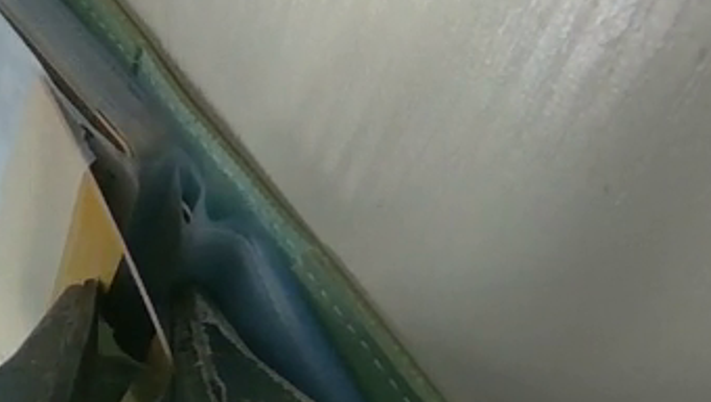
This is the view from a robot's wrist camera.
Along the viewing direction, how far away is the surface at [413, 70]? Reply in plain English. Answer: From the lens, the surface at [413, 70] is about 0.108 m away.
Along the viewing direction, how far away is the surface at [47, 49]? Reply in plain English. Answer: From the lens, the surface at [47, 49] is about 0.140 m away.
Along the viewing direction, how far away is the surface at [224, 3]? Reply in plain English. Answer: From the lens, the surface at [224, 3] is about 0.128 m away.
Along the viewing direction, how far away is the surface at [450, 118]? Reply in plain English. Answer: From the lens, the surface at [450, 118] is about 0.106 m away.
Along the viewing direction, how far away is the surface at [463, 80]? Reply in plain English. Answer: From the lens, the surface at [463, 80] is about 0.104 m away.
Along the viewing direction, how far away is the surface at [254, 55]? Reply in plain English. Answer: From the lens, the surface at [254, 55] is about 0.126 m away.
